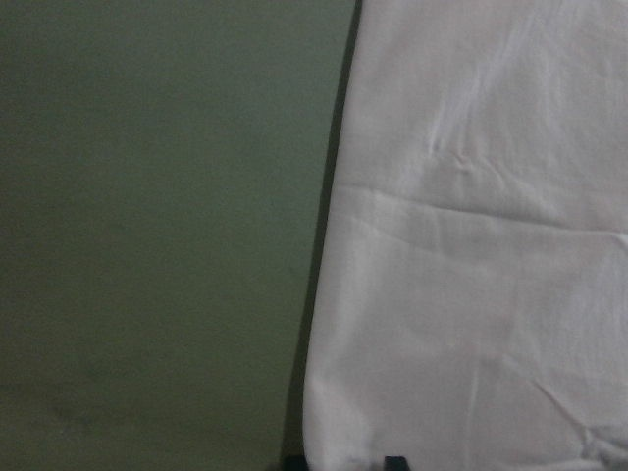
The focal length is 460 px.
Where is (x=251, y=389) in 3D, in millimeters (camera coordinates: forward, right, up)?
(158, -22, -52)

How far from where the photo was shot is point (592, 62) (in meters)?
0.200

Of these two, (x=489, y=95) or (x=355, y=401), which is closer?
(x=355, y=401)

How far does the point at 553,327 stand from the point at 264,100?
143 millimetres

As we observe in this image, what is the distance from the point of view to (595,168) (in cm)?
19.3

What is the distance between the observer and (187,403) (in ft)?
0.505

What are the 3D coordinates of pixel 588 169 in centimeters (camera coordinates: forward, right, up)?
(19.2, 11.5, 2.9)

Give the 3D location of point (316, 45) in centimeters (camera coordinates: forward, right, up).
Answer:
(17.9, 0.1, 7.6)

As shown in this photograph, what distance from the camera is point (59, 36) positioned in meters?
0.164

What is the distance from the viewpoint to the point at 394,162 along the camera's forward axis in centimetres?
17.7

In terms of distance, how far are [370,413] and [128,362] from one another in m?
0.085

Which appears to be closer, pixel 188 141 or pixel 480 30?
pixel 188 141

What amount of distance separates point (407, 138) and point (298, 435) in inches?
4.62

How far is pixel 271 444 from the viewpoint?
15.6 cm

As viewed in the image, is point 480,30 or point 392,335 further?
point 480,30

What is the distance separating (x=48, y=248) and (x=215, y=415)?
0.080 m

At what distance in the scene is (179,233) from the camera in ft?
0.528

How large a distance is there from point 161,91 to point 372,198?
8.7 centimetres

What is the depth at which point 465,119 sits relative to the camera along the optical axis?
0.185 m

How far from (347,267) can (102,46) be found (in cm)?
12.1

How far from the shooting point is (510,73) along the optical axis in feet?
0.628
